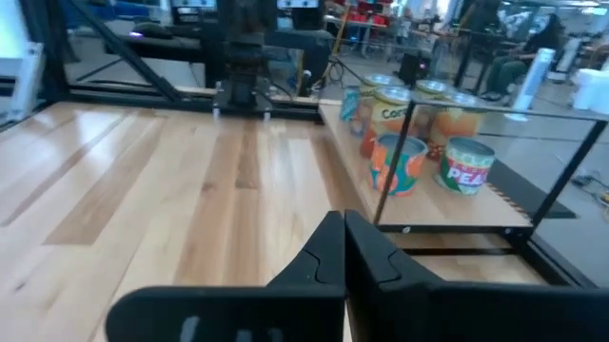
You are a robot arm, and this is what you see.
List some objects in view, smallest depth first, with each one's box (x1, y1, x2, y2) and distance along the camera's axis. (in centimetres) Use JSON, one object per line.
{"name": "green pea can", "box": [434, 137, 495, 196], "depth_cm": 41.6}
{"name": "orange food can", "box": [360, 86, 410, 158], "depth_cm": 43.2}
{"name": "orange food can", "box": [428, 92, 482, 161], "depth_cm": 47.9}
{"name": "corn can", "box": [414, 80, 454, 141], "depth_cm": 52.4}
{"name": "black metal frame", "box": [0, 0, 607, 288], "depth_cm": 56.3}
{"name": "white bucket", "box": [573, 69, 603, 110], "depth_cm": 398.9}

